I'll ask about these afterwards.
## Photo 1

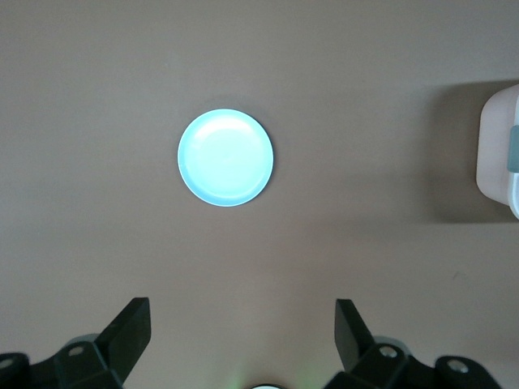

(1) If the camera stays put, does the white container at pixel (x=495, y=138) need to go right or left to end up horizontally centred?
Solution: left
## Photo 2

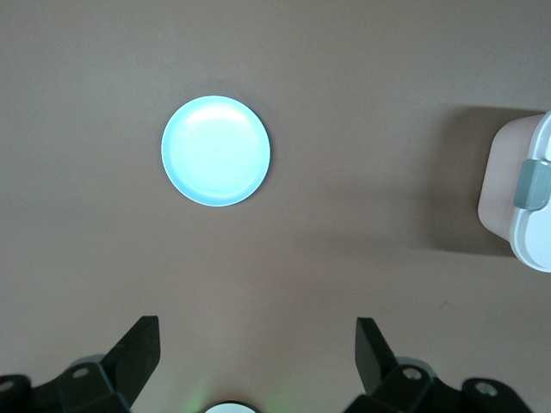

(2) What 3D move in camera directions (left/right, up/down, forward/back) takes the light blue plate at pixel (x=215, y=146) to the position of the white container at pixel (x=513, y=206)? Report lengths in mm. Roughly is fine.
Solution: right: 441, down: 105, back: 109
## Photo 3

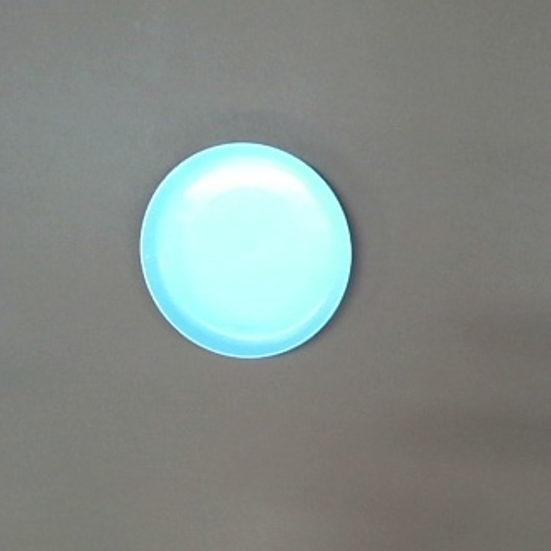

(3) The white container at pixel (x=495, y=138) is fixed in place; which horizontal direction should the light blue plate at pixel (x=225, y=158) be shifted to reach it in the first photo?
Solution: right
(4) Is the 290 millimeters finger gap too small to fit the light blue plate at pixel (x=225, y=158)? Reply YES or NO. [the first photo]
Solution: NO
